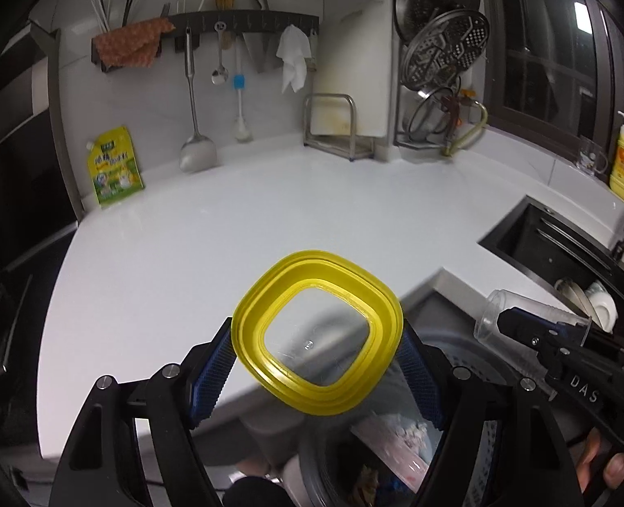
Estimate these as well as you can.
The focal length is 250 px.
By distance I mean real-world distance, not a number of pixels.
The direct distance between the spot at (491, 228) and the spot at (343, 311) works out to 31 cm.
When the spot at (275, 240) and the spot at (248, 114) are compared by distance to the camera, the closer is the spot at (275, 240).
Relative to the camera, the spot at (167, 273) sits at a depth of 26 cm.
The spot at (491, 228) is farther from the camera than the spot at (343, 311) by 12 cm.
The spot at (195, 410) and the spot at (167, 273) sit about 24 cm from each other.
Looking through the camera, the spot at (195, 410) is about 6 cm away.
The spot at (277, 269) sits 12 cm from the camera.
